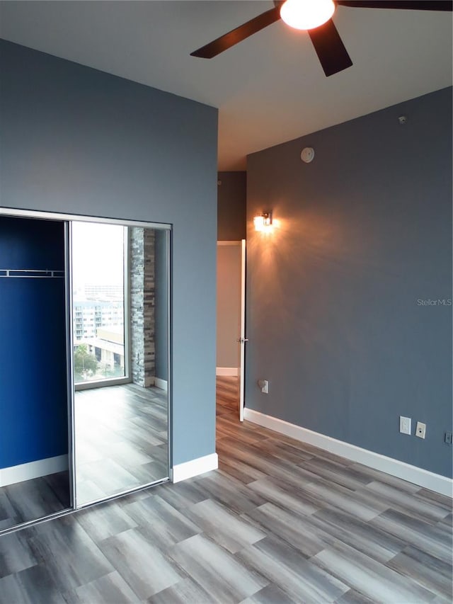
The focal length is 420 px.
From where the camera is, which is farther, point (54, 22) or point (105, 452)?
point (105, 452)

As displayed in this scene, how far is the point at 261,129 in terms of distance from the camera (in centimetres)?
388

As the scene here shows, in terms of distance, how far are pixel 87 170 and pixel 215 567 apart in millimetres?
2536

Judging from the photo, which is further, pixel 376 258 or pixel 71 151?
pixel 376 258

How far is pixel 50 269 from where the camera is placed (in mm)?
3355

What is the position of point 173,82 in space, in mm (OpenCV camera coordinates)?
(-380, -1561, 2963)

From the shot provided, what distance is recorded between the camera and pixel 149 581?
7.13ft

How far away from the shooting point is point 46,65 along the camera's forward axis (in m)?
2.59

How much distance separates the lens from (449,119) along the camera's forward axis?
301cm

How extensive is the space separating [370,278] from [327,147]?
130 centimetres

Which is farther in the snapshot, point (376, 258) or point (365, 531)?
point (376, 258)

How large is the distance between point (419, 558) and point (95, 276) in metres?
2.66

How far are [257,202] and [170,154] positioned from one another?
158 centimetres

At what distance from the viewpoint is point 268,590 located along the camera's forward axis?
2.12 meters

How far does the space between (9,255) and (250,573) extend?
2.69 meters

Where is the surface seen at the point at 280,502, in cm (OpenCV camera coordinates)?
(39, 143, 298)

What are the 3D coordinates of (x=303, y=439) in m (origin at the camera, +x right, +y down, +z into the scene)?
(0.76, 1.36, 4.11)

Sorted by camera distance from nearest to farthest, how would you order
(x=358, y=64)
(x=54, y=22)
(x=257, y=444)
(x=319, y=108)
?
(x=54, y=22)
(x=358, y=64)
(x=319, y=108)
(x=257, y=444)

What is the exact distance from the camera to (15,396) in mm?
3234

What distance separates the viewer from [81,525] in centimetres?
266

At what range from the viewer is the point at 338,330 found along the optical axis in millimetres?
3799

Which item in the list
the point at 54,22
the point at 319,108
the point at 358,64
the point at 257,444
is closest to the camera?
the point at 54,22

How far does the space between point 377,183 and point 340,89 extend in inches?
32.3
